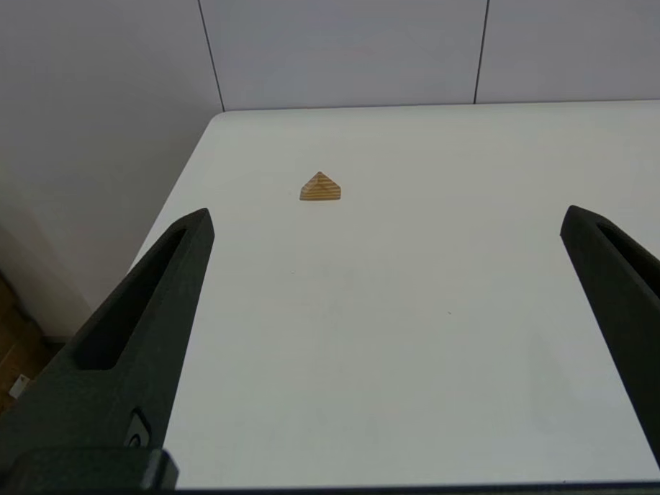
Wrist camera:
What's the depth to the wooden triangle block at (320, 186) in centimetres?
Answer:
56 cm
